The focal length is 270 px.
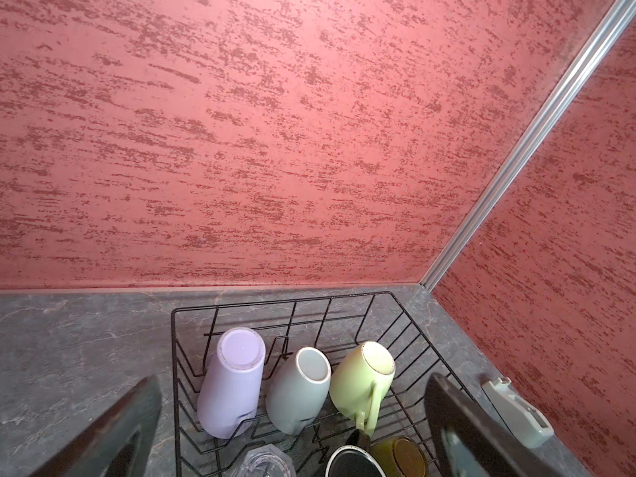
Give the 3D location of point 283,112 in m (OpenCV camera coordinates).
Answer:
(-0.060, -0.198, 0.444)

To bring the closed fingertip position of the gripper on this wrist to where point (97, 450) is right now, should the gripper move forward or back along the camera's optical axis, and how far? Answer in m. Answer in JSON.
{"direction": "back", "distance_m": 0.035}

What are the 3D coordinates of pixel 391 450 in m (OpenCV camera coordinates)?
(0.093, 0.257, 0.359)

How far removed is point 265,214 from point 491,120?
568 mm

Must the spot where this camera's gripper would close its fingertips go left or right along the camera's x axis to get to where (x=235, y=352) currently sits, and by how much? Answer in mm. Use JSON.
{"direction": "left", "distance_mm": 91}

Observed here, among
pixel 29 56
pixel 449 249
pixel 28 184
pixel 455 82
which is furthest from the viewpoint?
pixel 449 249

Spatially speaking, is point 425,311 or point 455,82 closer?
point 455,82

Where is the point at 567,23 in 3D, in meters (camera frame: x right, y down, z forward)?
(0.507, -0.413, 0.600)

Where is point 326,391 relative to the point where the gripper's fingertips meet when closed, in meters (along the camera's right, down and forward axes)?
(0.020, 0.147, 0.277)

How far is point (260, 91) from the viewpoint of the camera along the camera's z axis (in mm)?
410

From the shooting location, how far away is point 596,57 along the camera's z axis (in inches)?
25.94

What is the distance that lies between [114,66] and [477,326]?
3.335 ft

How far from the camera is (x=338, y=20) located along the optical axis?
1.314 feet

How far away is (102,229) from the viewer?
430 mm

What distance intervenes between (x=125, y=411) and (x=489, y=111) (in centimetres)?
79.4

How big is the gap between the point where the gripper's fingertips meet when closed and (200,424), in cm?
38.2

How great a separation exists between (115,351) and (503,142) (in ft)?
3.13

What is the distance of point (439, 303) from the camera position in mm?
884

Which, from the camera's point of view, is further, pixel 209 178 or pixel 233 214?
pixel 233 214

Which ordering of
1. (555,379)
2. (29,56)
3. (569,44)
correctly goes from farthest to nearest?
(555,379) → (569,44) → (29,56)

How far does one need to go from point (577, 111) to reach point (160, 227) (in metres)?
0.96

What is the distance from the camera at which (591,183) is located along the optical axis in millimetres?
669

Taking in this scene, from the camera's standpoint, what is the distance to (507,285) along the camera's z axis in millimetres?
795

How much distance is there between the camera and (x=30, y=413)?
30.5 centimetres

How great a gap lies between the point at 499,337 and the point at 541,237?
0.907 ft

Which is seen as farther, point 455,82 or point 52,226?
point 455,82

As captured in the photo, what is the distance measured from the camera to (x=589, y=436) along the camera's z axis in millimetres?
651
